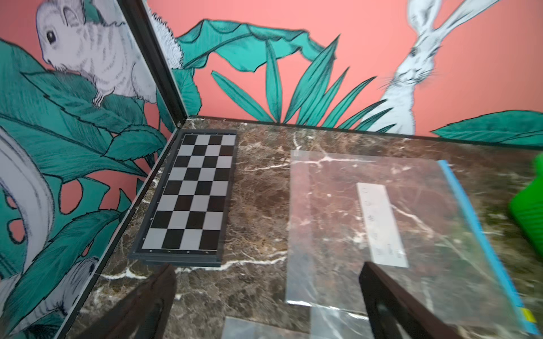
Question: is the bag label over 5 inches wide
Yes or no?
Answer: no

Question: I'd like the distance from the camera to the bag label. Answer in inches.
Answer: Somewhere near 13.1 inches.

Question: wondering how long the bag label is
Answer in inches.
Answer: close to 5.4 inches

